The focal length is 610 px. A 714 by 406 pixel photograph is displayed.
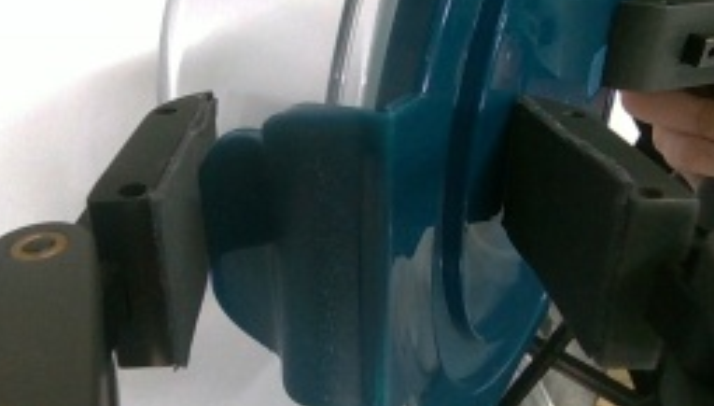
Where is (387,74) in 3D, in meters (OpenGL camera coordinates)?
(0.004, 0.019, -0.087)

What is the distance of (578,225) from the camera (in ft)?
0.30

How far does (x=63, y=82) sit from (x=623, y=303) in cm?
14.0

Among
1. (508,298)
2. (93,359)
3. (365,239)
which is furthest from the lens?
(508,298)

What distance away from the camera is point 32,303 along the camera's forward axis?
63 millimetres

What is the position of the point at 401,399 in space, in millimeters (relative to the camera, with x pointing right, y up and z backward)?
(7, -32, -103)

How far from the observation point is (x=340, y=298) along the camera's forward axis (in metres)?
0.09

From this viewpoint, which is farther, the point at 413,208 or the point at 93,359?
the point at 413,208

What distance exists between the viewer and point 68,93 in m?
0.15

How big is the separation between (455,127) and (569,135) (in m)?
0.02

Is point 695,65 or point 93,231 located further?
point 695,65

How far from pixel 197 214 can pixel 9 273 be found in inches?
1.25

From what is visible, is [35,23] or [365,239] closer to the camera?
[365,239]

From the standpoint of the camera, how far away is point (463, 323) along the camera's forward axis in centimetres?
12.0

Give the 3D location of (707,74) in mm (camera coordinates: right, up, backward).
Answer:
(96, 36, -170)

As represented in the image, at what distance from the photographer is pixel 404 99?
8.5cm

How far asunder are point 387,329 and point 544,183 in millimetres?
34

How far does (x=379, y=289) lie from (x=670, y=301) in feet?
0.12

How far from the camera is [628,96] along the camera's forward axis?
24.7 cm

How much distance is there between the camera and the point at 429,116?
0.09 metres

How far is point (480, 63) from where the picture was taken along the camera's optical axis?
0.09 meters

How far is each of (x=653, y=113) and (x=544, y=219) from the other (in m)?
0.17

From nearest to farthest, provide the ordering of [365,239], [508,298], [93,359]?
[93,359]
[365,239]
[508,298]
